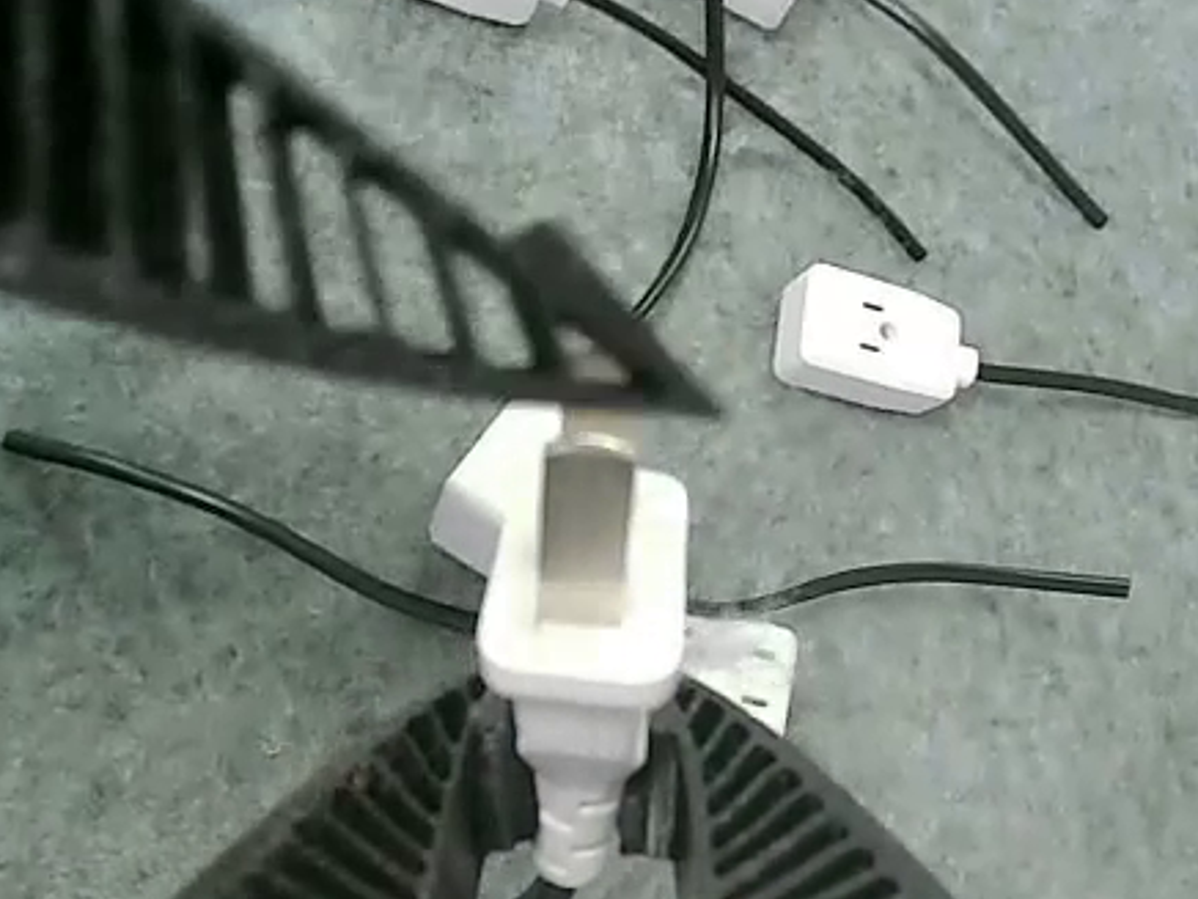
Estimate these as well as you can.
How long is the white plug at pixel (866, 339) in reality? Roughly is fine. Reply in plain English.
End to end, the white plug at pixel (866, 339) spans about 6 centimetres.
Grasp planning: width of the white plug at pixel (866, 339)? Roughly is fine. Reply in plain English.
In reality, the white plug at pixel (866, 339) is 3 centimetres wide.
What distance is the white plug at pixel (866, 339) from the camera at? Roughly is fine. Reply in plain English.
Relative to the camera, the white plug at pixel (866, 339) sits at a depth of 34 centimetres.
